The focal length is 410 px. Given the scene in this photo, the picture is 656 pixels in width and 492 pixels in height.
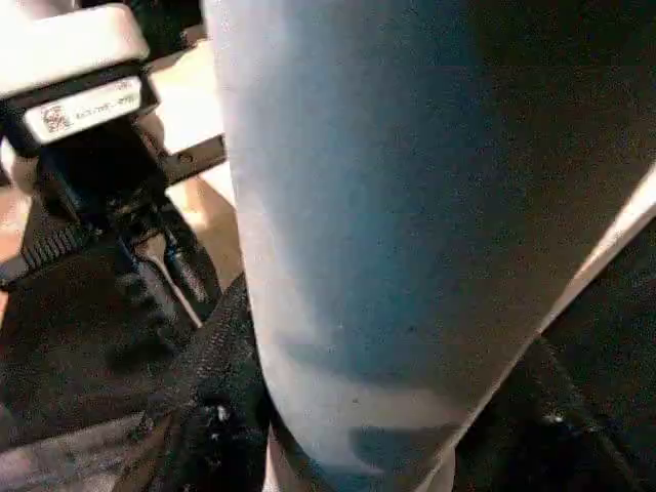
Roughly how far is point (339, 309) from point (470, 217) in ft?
0.064

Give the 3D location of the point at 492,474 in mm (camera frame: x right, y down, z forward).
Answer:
(29, 40, 71)

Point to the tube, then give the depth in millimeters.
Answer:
[391,224], 41 millimeters

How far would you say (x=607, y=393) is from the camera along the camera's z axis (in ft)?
0.657

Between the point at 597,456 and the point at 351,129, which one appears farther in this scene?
the point at 597,456

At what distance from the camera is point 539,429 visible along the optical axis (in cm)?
6.5

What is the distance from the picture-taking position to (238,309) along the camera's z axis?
0.081m

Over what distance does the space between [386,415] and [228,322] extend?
0.113 ft

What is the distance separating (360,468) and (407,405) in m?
0.022

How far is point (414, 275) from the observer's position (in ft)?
0.146

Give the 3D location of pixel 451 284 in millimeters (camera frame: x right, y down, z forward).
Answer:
(14, 4, 45)

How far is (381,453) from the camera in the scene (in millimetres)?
69

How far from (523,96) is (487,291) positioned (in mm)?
22

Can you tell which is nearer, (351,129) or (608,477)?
(351,129)

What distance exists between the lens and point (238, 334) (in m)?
0.075

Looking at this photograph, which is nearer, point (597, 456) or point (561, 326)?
point (597, 456)

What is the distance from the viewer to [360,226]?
42mm

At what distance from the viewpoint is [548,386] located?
69 millimetres
